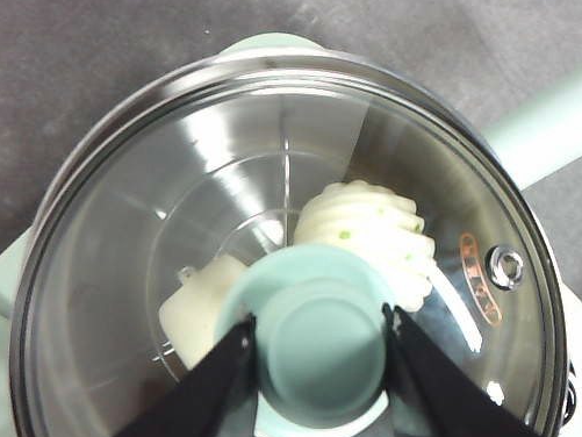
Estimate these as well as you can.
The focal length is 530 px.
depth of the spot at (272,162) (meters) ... 0.178
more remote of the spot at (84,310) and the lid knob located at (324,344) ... spot at (84,310)
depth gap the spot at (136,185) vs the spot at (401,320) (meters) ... 0.051
